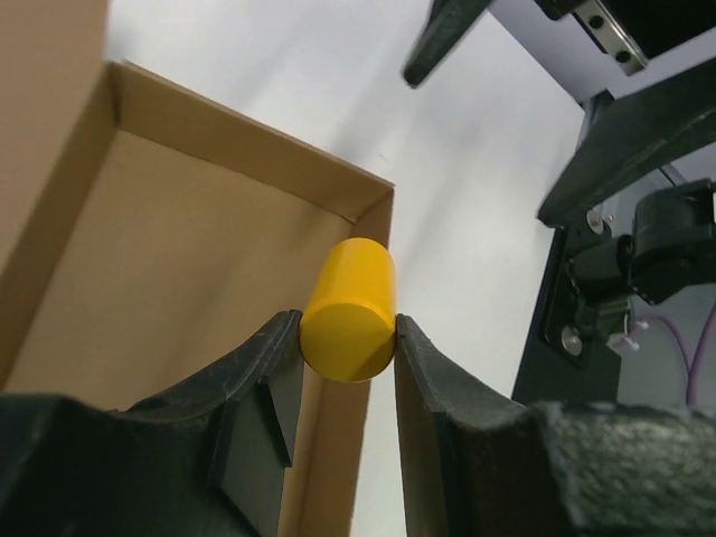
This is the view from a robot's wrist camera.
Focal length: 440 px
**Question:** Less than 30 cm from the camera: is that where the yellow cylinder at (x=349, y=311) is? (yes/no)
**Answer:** yes

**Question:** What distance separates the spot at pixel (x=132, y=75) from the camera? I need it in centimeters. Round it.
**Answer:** 24 cm

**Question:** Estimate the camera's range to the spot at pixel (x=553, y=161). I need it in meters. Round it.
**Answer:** 0.52 m

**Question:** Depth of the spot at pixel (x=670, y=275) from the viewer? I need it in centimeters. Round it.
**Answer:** 37 cm

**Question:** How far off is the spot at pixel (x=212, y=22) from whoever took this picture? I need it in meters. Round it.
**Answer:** 0.34 m

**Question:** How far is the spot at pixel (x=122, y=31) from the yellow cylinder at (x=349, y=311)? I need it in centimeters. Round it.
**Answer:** 30 cm

